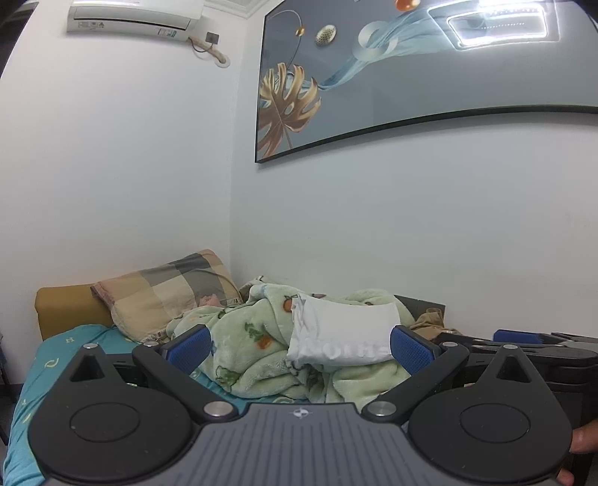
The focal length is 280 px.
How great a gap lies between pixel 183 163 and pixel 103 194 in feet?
1.65

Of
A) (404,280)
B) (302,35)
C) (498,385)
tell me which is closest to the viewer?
(498,385)

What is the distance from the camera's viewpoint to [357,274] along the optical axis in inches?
39.13

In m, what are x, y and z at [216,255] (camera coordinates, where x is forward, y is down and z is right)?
(1.503, -0.027, -0.474)

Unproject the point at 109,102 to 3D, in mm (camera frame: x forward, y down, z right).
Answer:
(1083, -881, -1074)

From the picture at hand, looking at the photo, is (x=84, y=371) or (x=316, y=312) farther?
(x=316, y=312)

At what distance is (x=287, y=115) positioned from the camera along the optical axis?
116.6cm

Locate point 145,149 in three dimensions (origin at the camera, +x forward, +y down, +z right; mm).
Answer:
(1281, -616, -871)

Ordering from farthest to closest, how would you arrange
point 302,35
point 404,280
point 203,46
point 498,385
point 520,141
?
point 203,46
point 302,35
point 404,280
point 520,141
point 498,385

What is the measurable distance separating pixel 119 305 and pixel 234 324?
2.081ft

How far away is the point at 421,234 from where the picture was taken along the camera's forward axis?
786mm

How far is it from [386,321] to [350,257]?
370 millimetres

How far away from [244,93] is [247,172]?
55.1 cm

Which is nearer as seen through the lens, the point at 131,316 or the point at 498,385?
the point at 498,385

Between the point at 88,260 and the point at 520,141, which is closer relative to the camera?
the point at 520,141

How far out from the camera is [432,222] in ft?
2.46

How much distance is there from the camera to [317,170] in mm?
1095

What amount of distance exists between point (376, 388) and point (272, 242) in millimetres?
942

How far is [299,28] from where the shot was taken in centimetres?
102.5

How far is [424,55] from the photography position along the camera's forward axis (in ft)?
2.06

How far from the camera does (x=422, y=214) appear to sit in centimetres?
77.5

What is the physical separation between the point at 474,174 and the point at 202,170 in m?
1.42

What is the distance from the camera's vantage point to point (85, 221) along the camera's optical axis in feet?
3.66
